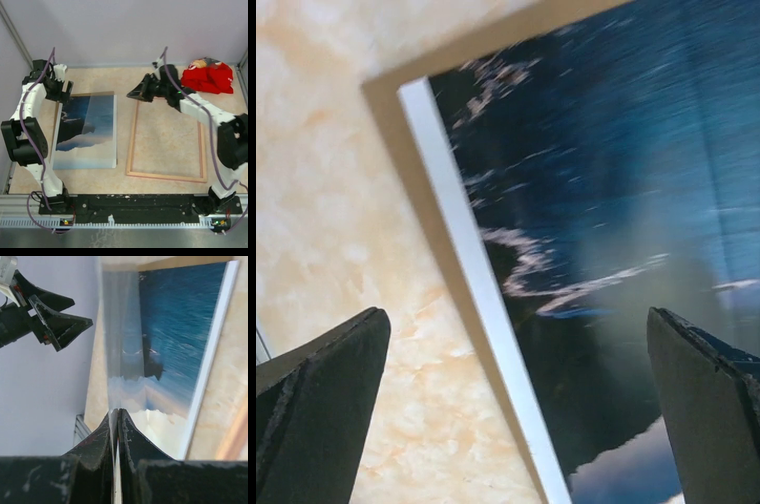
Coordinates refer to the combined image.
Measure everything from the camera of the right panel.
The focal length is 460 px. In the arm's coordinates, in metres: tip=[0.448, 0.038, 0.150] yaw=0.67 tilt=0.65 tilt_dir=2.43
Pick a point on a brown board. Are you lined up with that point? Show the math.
Brown board: at (504, 40)
Where the gripper would land if lowered straight down: (546, 236)
Gap right in the picture ≈ -0.025 m
Gap up in the picture ≈ 0.109 m
Picture right, in the arm's axes = (cos(yaw), sin(yaw)) = (cos(0.67), sin(0.67)) = (0.784, 0.621)
Picture up, in the arm's axes = (-sin(yaw), cos(yaw)) = (-0.621, 0.784)
Move = gap right × picture right + gap up × picture up = -0.025 × (0.784, 0.621) + 0.109 × (-0.621, 0.784) = (-0.087, 0.070) m
Target = tip + move = (0.448, 0.038) + (-0.087, 0.070) = (0.361, 0.108) m
Distance to move = √((-0.087)² + 0.070²) = 0.112 m
Lined up (within 0.02 m)? 0.112 ≥ 0.02, so no
